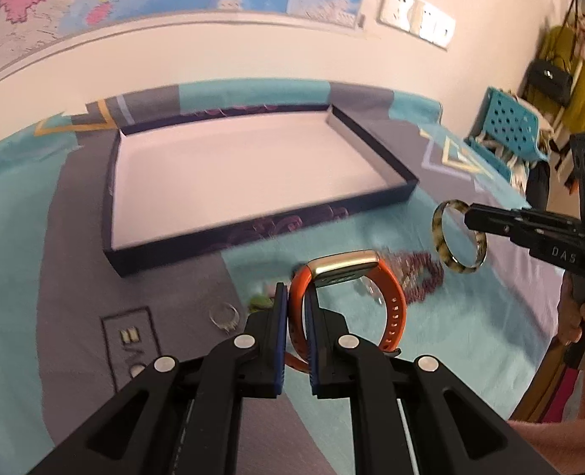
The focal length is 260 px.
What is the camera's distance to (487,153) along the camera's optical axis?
0.683m

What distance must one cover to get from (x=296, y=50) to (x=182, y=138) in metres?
0.239

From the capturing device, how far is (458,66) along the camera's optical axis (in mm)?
476

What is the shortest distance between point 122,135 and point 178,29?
0.170 meters

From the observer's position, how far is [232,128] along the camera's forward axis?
30.0 cm

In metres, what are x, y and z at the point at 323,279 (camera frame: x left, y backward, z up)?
(-0.015, -0.124, -0.020)

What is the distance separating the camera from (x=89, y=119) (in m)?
0.250

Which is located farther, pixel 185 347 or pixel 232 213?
pixel 232 213

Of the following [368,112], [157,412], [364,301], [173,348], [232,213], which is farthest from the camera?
[368,112]

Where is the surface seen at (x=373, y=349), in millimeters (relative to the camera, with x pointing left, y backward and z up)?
(-25, -72, -35)

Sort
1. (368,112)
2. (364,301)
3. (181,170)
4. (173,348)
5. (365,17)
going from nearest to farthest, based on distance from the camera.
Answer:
1. (173,348)
2. (364,301)
3. (181,170)
4. (365,17)
5. (368,112)

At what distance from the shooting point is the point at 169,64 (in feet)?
0.904

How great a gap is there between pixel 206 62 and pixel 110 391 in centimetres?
40.0

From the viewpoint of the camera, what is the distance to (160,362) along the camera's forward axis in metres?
0.065

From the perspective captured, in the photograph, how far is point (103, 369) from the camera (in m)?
0.117

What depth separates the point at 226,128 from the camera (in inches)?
11.69

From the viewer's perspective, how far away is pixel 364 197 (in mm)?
225

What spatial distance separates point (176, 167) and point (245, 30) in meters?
0.238

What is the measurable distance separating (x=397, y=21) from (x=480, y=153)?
613mm

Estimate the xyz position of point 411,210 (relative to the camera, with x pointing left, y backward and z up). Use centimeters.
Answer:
(-13.4, -26.8, 3.0)

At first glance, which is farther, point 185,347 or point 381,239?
point 381,239

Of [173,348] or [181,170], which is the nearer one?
[173,348]

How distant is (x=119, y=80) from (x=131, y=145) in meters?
0.124
